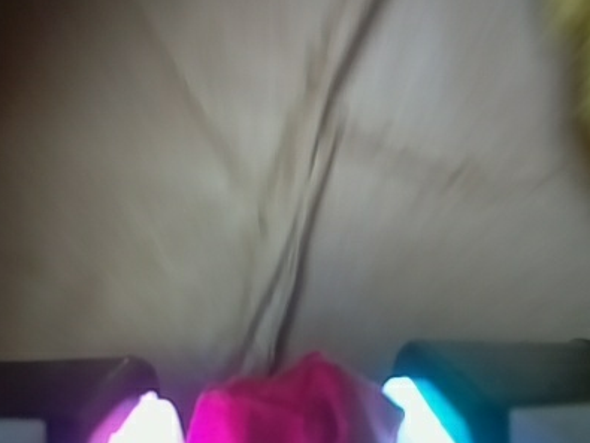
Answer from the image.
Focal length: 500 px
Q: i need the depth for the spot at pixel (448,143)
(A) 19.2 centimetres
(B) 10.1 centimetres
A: (B)
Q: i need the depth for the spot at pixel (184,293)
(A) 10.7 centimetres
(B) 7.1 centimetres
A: (A)
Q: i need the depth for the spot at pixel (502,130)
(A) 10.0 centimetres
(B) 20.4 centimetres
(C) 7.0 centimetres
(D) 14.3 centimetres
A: (A)
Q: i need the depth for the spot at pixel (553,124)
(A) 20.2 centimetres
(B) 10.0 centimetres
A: (B)
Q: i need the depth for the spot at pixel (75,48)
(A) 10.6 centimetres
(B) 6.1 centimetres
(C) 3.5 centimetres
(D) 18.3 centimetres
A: (A)
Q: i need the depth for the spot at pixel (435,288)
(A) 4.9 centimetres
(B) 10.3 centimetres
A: (B)
